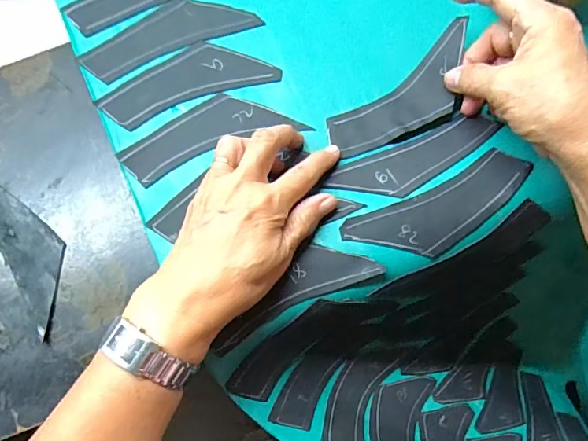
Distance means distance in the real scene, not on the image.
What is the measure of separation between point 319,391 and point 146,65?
29.4cm

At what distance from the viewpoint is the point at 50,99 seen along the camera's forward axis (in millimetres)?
364

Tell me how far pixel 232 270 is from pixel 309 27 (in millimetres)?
222

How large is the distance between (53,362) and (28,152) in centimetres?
16.0

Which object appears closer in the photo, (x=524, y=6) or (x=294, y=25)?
(x=524, y=6)

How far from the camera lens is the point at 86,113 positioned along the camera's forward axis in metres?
0.356

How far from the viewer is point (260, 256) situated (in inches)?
10.97

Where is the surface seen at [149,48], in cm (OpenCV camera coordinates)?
(-11.3, -13.4, 37.4)

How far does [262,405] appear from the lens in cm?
32.6

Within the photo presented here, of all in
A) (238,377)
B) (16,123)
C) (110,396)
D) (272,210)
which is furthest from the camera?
(16,123)

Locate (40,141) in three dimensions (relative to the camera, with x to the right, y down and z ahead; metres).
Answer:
(-0.192, -0.059, 0.356)

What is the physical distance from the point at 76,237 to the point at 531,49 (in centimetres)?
33.6

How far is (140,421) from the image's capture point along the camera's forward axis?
0.831 feet

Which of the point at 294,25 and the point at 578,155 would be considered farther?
the point at 294,25

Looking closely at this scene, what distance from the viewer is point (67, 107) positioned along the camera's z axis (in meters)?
0.362

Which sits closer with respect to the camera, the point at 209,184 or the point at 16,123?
the point at 209,184

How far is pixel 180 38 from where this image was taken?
1.237 ft

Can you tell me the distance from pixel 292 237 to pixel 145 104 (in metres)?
0.164

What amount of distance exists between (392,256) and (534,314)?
250 mm

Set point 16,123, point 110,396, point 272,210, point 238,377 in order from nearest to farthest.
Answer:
point 110,396
point 272,210
point 238,377
point 16,123

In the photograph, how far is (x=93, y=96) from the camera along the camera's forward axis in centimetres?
35.7

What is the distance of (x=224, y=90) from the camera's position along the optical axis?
0.368m

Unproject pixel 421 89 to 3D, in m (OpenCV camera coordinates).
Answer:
(0.099, -0.100, 0.353)
